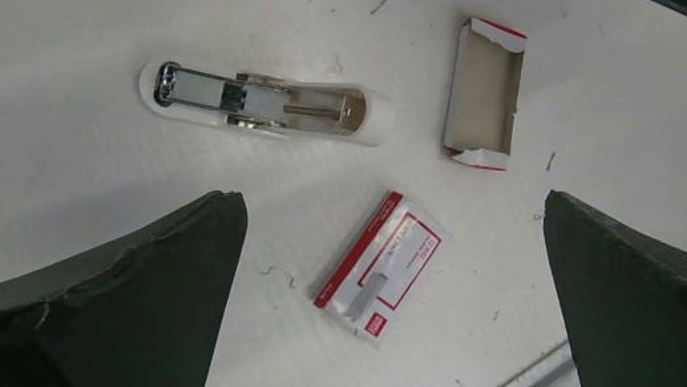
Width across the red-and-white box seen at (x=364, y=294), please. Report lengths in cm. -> 3.6 centimeters
